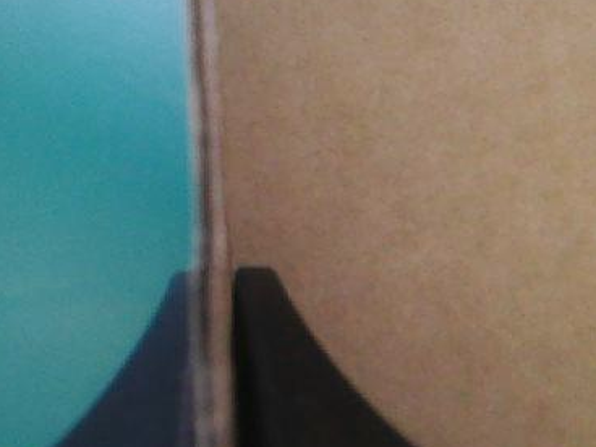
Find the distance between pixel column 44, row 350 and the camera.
290 millimetres
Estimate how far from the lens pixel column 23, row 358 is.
293 millimetres
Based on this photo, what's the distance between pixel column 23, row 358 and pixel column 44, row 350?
10 millimetres
